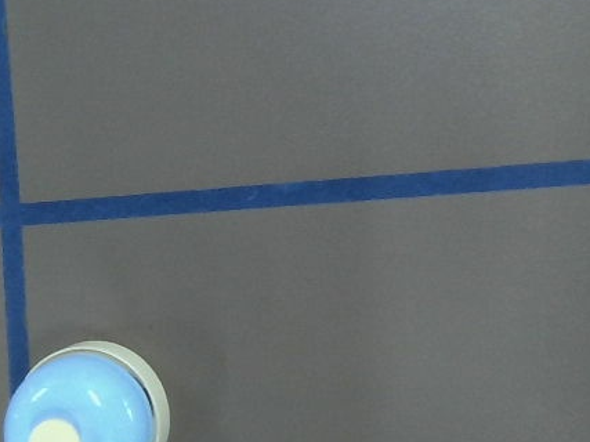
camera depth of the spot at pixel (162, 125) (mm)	273
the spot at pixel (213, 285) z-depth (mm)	270
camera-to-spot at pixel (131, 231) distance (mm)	273
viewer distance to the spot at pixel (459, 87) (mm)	264
